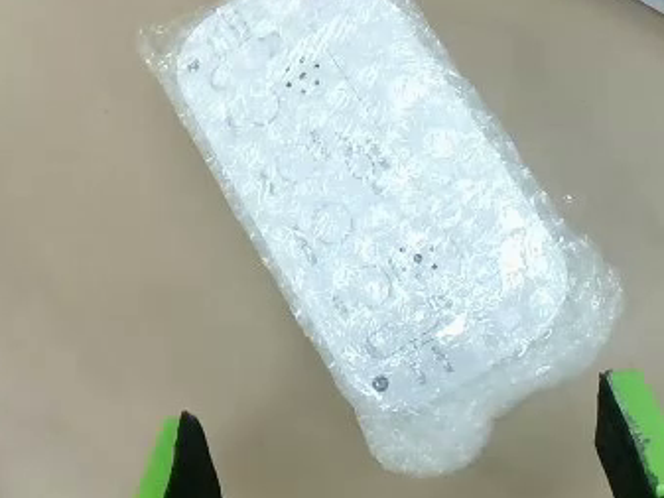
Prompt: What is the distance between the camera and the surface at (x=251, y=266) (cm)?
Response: Around 26.0 cm.

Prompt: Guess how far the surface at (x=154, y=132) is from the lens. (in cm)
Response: Around 27.1 cm.

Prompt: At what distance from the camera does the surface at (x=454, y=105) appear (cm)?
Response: Around 19.5 cm.

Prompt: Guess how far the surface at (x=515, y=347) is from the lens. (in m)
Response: Around 0.187 m.

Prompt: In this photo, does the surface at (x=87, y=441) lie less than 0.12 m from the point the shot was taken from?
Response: No.

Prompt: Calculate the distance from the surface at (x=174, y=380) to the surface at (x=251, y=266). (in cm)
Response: Around 5.4 cm.

